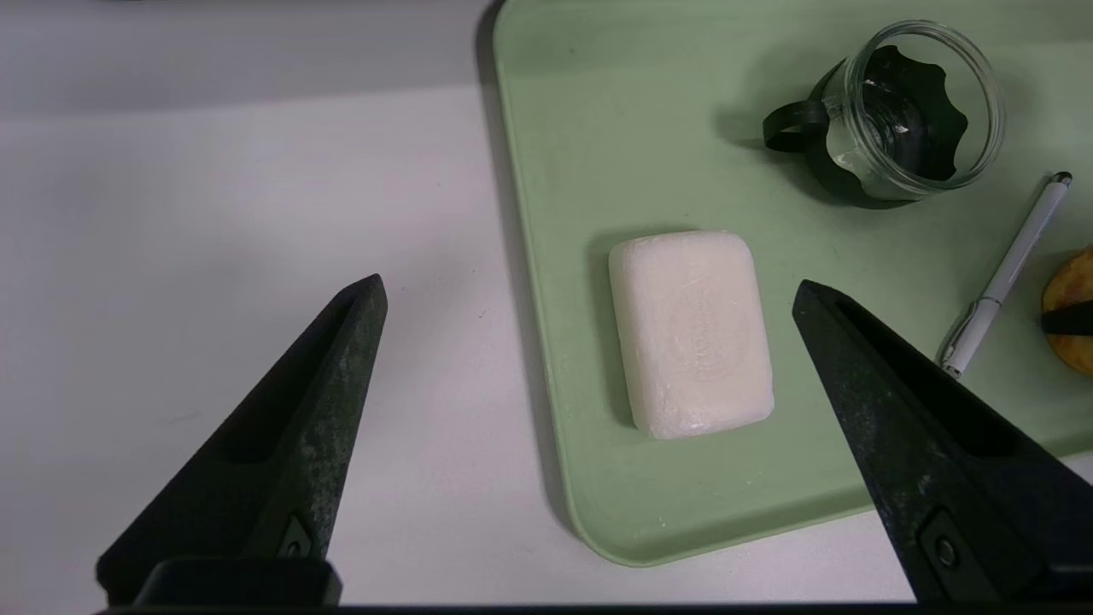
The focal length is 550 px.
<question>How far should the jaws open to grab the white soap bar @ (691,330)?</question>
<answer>2.5 in.</answer>
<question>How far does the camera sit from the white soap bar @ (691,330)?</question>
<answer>9.1 in.</answer>
